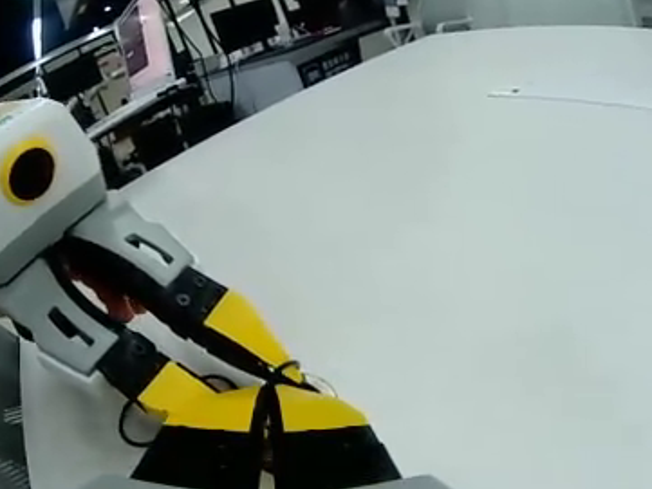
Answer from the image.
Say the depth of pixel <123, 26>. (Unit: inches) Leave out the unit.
30.5
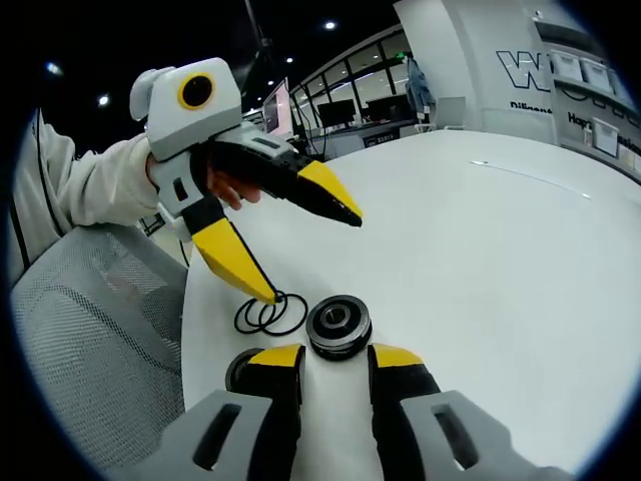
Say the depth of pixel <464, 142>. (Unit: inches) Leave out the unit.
20.9
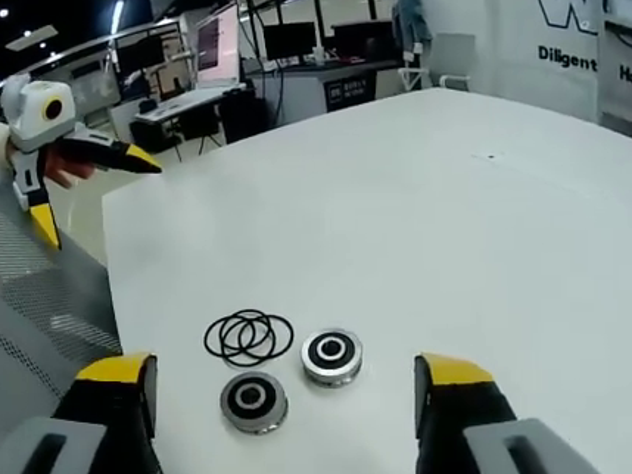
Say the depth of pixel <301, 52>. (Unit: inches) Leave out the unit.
98.1
